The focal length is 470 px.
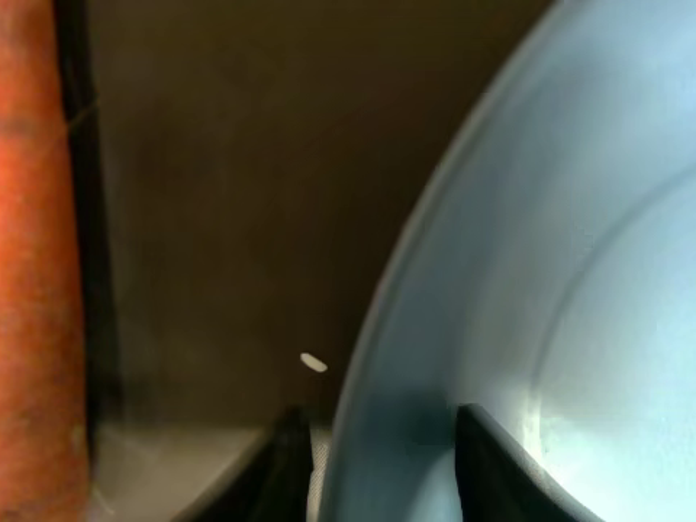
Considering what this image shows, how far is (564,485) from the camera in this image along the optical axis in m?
0.109

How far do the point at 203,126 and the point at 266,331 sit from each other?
0.137ft

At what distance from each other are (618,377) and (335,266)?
0.071 m

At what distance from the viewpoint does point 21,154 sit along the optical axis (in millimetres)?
75

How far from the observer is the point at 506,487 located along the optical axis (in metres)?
0.060

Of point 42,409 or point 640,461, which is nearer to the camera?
point 42,409

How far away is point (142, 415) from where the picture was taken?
3.99 inches

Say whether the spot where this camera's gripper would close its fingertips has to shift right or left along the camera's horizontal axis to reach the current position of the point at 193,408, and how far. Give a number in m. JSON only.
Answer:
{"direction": "left", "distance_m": 0.038}

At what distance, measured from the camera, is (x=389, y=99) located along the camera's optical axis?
0.090 m

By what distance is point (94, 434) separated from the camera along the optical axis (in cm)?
10.2

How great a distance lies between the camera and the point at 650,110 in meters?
0.092

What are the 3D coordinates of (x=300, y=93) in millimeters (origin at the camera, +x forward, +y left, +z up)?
(90, 9, 32)

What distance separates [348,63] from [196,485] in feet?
0.307

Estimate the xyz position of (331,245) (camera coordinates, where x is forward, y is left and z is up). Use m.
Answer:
(0.095, 0.003, 0.003)

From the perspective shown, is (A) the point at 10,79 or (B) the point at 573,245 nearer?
(A) the point at 10,79

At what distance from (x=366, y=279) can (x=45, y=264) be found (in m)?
0.055

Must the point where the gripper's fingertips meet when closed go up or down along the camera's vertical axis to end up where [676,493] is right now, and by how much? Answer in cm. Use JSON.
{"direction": "down", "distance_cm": 2.4}

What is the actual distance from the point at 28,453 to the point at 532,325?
0.097 m

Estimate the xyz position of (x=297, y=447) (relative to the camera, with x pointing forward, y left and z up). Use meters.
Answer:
(0.082, 0.009, -0.032)

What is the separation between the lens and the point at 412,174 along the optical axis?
0.093 meters

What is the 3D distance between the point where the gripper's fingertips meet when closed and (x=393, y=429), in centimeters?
1.3

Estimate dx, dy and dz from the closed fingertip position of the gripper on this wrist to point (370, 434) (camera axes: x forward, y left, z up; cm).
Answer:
(1.0, 0.1, -0.5)

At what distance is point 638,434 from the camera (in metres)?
0.107

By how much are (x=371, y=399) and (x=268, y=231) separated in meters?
0.042
